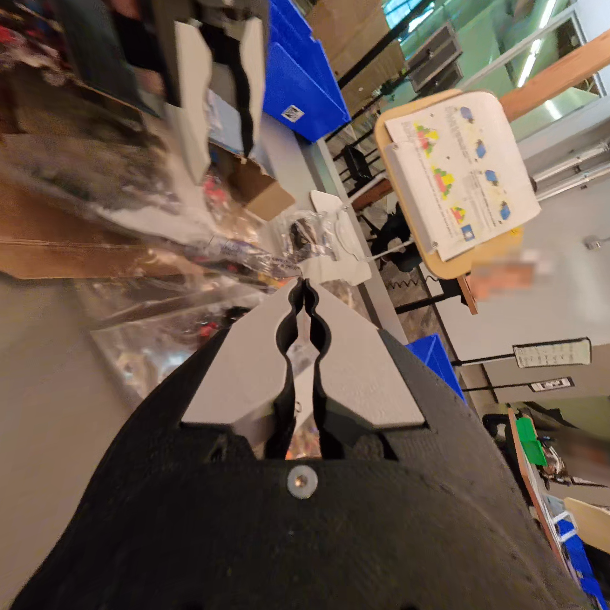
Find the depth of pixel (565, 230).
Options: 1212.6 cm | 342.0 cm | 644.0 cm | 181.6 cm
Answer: 342.0 cm
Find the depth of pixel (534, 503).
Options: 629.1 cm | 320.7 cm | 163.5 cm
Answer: 163.5 cm
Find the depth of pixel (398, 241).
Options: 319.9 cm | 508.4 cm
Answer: 319.9 cm
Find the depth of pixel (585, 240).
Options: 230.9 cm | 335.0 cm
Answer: 335.0 cm
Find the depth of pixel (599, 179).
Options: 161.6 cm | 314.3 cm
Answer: 314.3 cm
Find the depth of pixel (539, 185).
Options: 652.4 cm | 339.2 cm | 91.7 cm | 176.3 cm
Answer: 339.2 cm
